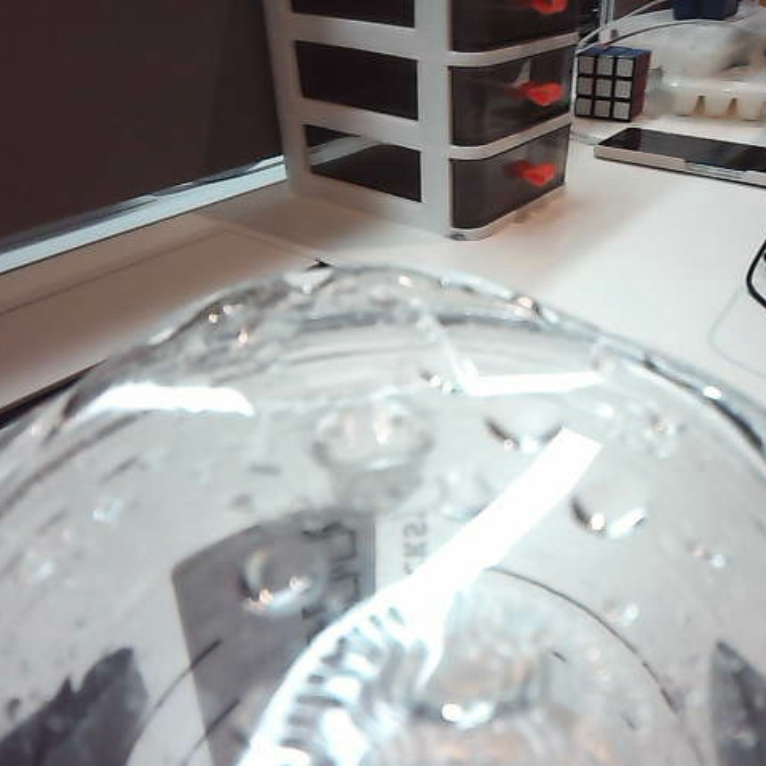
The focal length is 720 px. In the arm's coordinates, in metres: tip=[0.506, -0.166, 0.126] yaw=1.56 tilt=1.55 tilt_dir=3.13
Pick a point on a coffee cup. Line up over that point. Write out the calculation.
Coffee cup: pixel (431, 541)
Spot straight below the gripper: below the picture
Offset right in the picture: about -0.015 m
Offset up in the picture: about 0.117 m
Picture right, in the arm's axes = (cos(yaw), sin(yaw)) = (cos(1.56), sin(1.56)) = (0.011, 1.000)
Picture up, in the arm's axes = (-sin(yaw), cos(yaw)) = (-1.000, 0.011)
Move = offset right * picture right + offset up * picture up = -0.015 * (0.011, 1.000) + 0.117 * (-1.000, 0.011) = (-0.117, -0.014) m
New position = tip + move = (0.506, -0.166) + (-0.117, -0.014) = (0.389, -0.180) m
Length of the move = sqrt((-0.117)^2 + (-0.014)^2) = 0.118 m
Lined up to begin with (within 0.02 m)? 0.118 >= 0.02, so no
